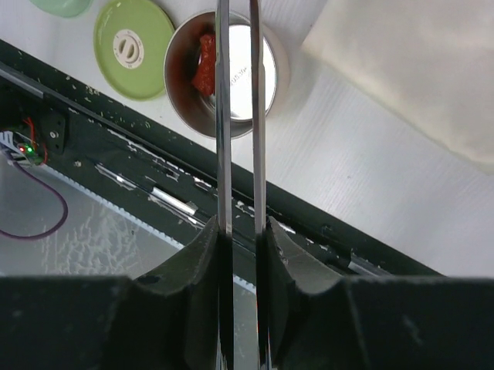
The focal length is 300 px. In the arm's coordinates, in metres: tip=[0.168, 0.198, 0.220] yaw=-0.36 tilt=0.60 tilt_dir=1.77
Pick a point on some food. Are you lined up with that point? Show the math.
Food: pixel (203, 81)
Spot straight below the gripper: (310, 133)
Gap right in the picture ≈ -0.113 m
Gap up in the picture ≈ 0.054 m
Picture right, in the arm's axes = (cos(yaw), sin(yaw)) = (cos(-0.36), sin(-0.36)) = (0.936, -0.352)
Picture up, in the arm's axes = (-sin(yaw), cos(yaw)) = (0.352, 0.936)
Move = gap right · picture right + gap up · picture up = -0.113 · (0.936, -0.352) + 0.054 · (0.352, 0.936) = (-0.087, 0.090) m
Goal = tip + move = (0.168, 0.198) + (-0.087, 0.090) = (0.081, 0.288) m
Distance to move = √((-0.087)² + 0.090²) = 0.125 m
Lined up (within 0.02 m)? 0.125 ≥ 0.02, so no
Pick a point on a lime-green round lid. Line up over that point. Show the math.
Lime-green round lid: pixel (133, 28)
Spot straight below the gripper: (310, 133)
Gap right in the picture ≈ -0.207 m
Gap up in the picture ≈ 0.109 m
Picture right, in the arm's axes = (cos(yaw), sin(yaw)) = (cos(-0.36), sin(-0.36)) = (0.936, -0.352)
Picture up, in the arm's axes = (-sin(yaw), cos(yaw)) = (0.352, 0.936)
Move = gap right · picture right + gap up · picture up = -0.207 · (0.936, -0.352) + 0.109 · (0.352, 0.936) = (-0.155, 0.175) m
Goal = tip + move = (0.168, 0.198) + (-0.155, 0.175) = (0.013, 0.373) m
Distance to move = √((-0.155)² + 0.175²) = 0.234 m
Lined up already (within 0.02 m)? 0.234 ≥ 0.02, so no
